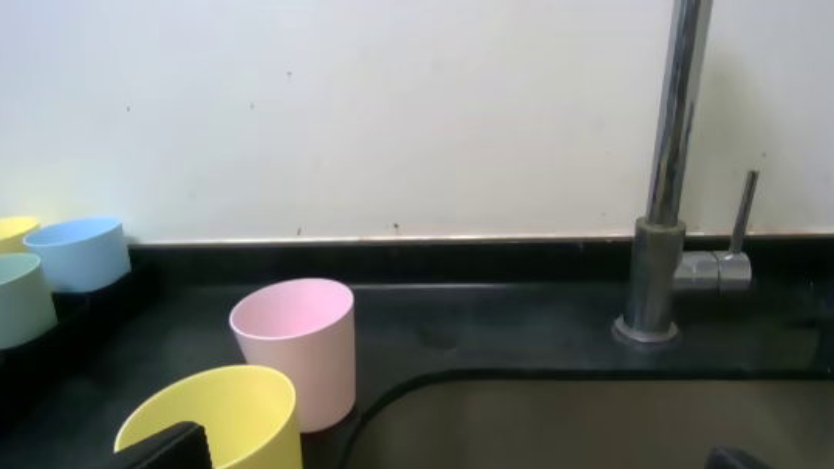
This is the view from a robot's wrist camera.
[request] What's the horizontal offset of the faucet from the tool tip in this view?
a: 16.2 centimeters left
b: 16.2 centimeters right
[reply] b
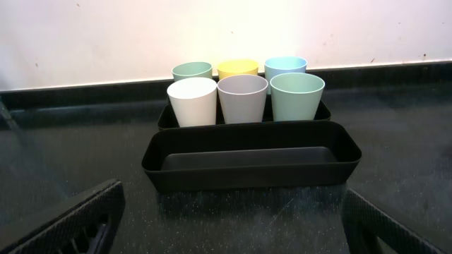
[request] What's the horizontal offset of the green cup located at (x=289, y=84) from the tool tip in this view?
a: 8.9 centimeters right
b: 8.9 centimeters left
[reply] a
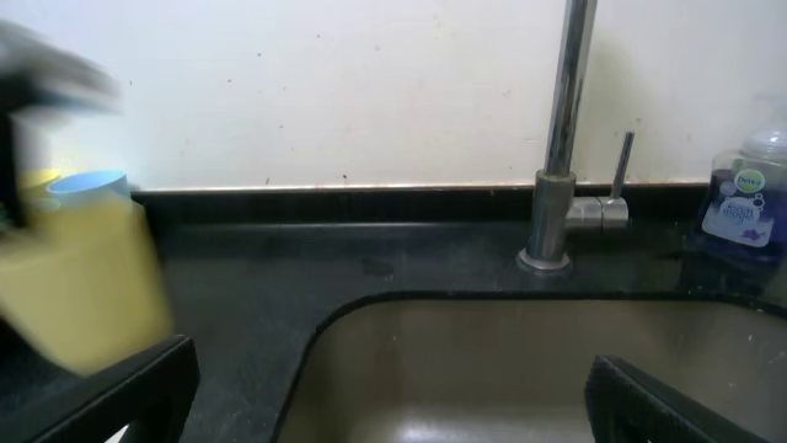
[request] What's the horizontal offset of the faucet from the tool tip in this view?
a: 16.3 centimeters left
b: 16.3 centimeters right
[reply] b
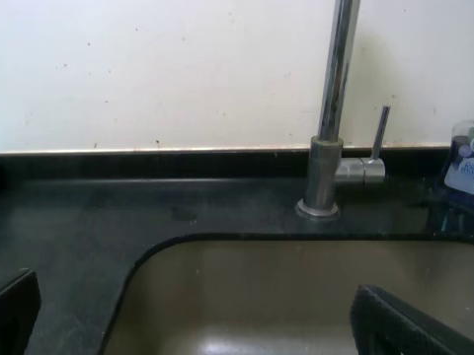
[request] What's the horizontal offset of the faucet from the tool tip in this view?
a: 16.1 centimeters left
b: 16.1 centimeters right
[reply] b
